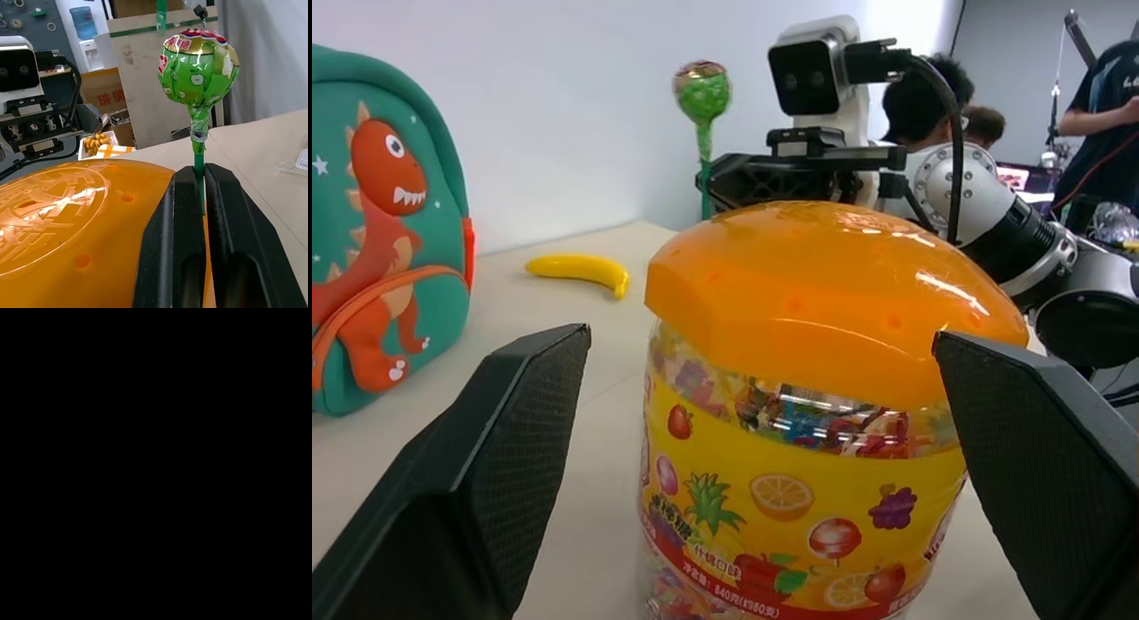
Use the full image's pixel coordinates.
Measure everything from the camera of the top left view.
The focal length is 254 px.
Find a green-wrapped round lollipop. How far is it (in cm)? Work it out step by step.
Location: (199, 71)
Edges: (157, 73), (223, 97)
Span in the image = sqrt((223 - 157)^2 + (97 - 73)^2) = 70 px
Real span: about 2.7 cm
Depth = focal length * real span / span in the image = 254 * 2.7 / 70 = 9.8 cm
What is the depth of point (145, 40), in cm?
91.2
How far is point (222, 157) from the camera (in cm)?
55.2
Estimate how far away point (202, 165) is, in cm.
9.8
